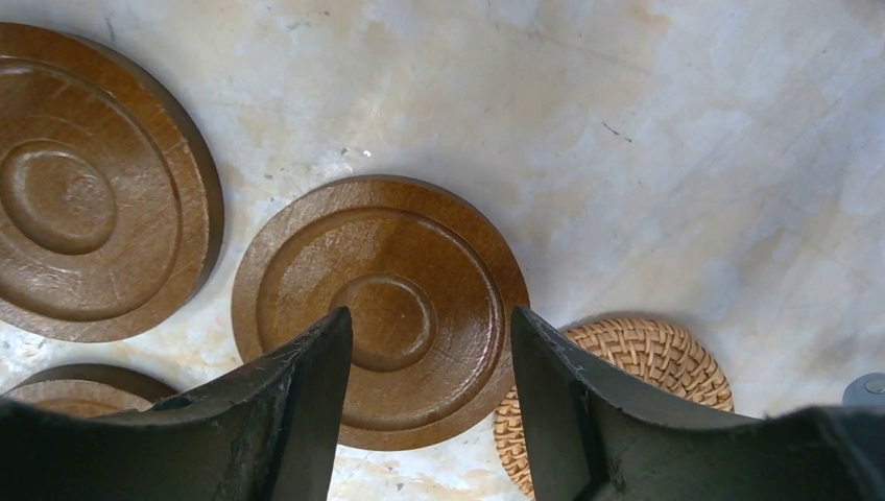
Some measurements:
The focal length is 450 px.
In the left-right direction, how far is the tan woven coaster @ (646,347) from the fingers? 0.084m right, roughly.
